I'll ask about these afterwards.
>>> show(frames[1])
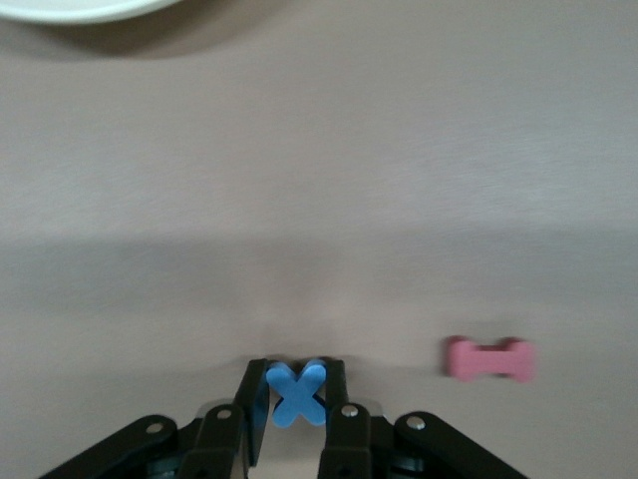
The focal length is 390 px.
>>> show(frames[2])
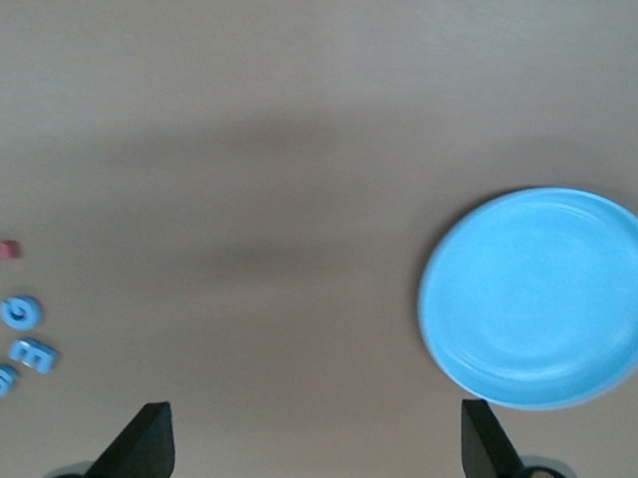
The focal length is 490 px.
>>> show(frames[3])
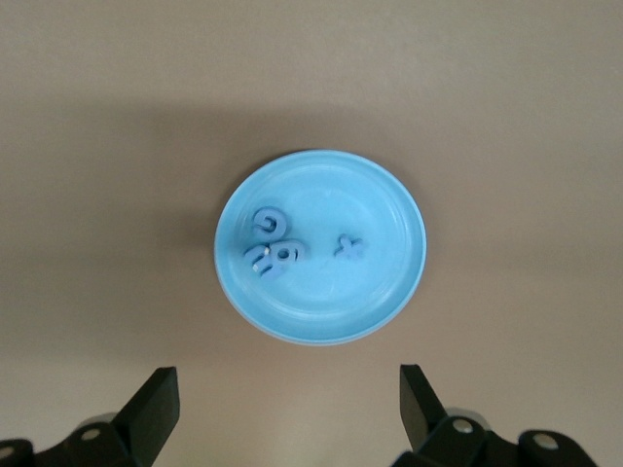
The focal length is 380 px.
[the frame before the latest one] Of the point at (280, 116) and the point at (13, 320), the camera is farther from the point at (13, 320).
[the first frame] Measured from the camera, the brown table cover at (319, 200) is 16.1 centimetres away.
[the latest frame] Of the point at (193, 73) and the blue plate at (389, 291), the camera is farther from the blue plate at (389, 291).
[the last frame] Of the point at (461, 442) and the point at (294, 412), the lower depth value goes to the point at (461, 442).
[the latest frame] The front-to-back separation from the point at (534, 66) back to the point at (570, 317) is 9.2 centimetres.
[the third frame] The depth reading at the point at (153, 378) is 13.5 centimetres.
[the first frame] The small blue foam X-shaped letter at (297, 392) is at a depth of 15.3 centimetres.
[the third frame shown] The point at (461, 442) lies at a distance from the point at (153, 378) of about 10.4 centimetres.
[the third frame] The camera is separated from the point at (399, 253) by 37.1 centimetres.
